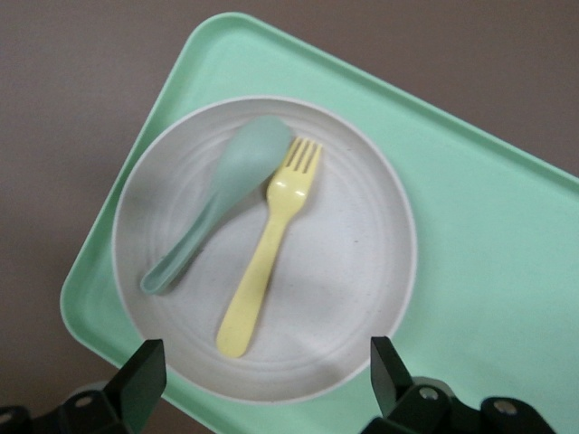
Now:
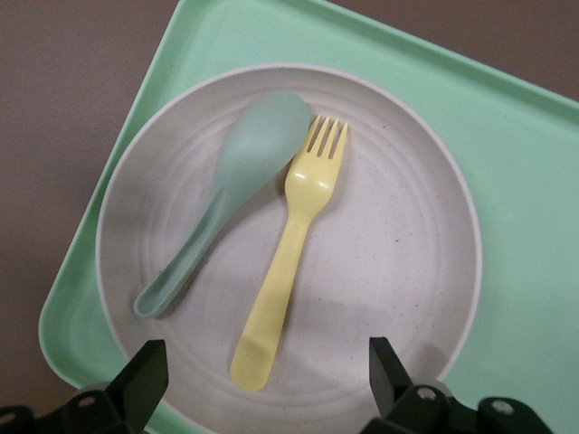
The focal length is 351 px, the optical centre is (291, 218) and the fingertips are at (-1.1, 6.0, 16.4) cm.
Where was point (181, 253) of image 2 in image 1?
[181, 243]
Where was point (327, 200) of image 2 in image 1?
[301, 206]
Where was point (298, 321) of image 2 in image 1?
[273, 302]
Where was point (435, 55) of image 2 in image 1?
[393, 94]
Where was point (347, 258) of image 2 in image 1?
[315, 253]
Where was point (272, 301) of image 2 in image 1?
[253, 285]
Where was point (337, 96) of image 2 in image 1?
[313, 123]
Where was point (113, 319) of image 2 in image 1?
[124, 293]
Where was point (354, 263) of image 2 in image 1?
[320, 258]
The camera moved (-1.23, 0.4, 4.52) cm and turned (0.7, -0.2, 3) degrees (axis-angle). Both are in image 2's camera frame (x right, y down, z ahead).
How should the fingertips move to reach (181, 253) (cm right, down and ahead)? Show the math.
Match in image 1: (181, 243)
Lens distortion: small
Corrected for the turn = (181, 243) rotated by (-0.7, 0.2, -3) degrees = (184, 253)
Parallax in x = 184 − 181 = 3 px, too small to triangulate
Depth ≈ 19.7 cm
Right of the camera = (x − centre x) × depth / focal length = (181 − 291) × 19.7 / 351 = -6.2 cm
Down from the camera = (y − centre y) × depth / focal length = (253 − 218) × 19.7 / 351 = 2.0 cm
Offset = (right, down, depth) − fingertips = (-6.2, 2.0, 19.7) − (-1.1, 6.0, 16.4) = (-5.1, -4.0, 3.3) cm
Between the fingers? no
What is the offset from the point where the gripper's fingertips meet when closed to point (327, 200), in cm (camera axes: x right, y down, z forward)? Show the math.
Match in image 1: (301, 206)
Lens distortion: small
Corrected for the turn = (301, 206) rotated by (-0.7, 0.2, -3) degrees = (302, 210)
Parallax in x = 302 − 327 = -25 px
Pixels from centre = 302 − 291 = 11 px
Depth = (focal length × move right − pixels from centre × move ahead) / parallax = (351 × (-1.23) − 11 × 4.52) / (-25) = (-431.73 − 49.72) / (-25) = -481.45 / (-25) = 19.3 cm
Right of the camera = (x − centre x) × depth / focal length = (327 − 291) × 19.3 / 351 = 2.0 cm
Down from the camera = (y − centre y) × depth / focal length = (200 − 218) × 19.3 / 351 = -1.0 cm
Offset = (right, down, depth) − fingertips = (2.0, -1.0, 19.3) − (-1.1, 6.0, 16.4) = (3.1, -7.0, 2.9) cm
Between the fingers? no
